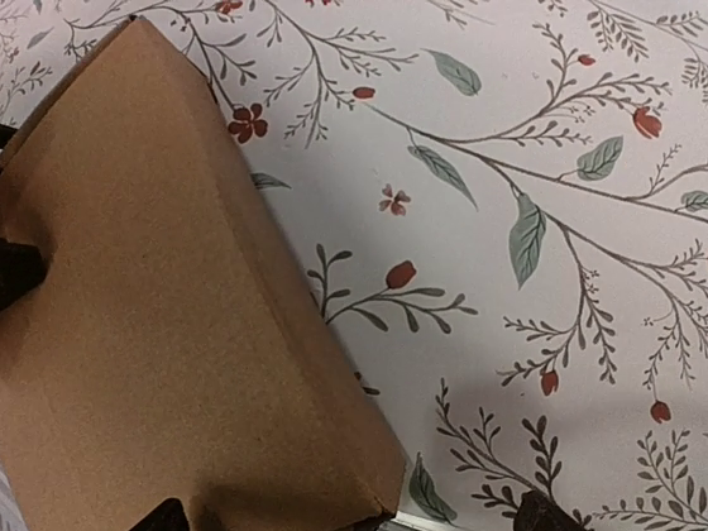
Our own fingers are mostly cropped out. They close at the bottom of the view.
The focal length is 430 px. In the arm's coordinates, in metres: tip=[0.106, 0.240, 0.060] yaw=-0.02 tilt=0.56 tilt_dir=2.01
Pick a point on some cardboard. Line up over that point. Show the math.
Cardboard: at (171, 366)
Going straight down, the gripper lands at: (350, 522)
Error right in the image: about -0.046 m
Error up in the image: about 0.038 m
Image right, in the arm's axes = (cos(yaw), sin(yaw)) = (cos(-0.02), sin(-0.02)) = (1.000, -0.020)
Image up, in the arm's axes = (-sin(yaw), cos(yaw)) = (0.020, 1.000)
Move = error right * image right + error up * image up = -0.046 * (1.000, -0.020) + 0.038 * (0.020, 1.000) = (-0.045, 0.039) m
New position = tip + move = (0.106, 0.240) + (-0.045, 0.039) = (0.061, 0.279) m
Distance to move = sqrt((-0.045)^2 + 0.039^2) = 0.060 m
Lined up before moving (within 0.02 m)? 0.060 >= 0.02, so no
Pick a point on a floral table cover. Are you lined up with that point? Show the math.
Floral table cover: at (502, 183)
Going straight down, the gripper lands at: (350, 522)
Error right in the image: about 0.041 m
Error up in the image: about 0.094 m
Image right, in the arm's axes = (cos(yaw), sin(yaw)) = (cos(-0.02), sin(-0.02)) = (1.000, -0.020)
Image up, in the arm's axes = (-sin(yaw), cos(yaw)) = (0.020, 1.000)
Move = error right * image right + error up * image up = 0.041 * (1.000, -0.020) + 0.094 * (0.020, 1.000) = (0.043, 0.093) m
New position = tip + move = (0.106, 0.240) + (0.043, 0.093) = (0.149, 0.333) m
Distance to move = sqrt(0.043^2 + 0.093^2) = 0.102 m
Lined up (within 0.02 m)? 0.102 >= 0.02, so no
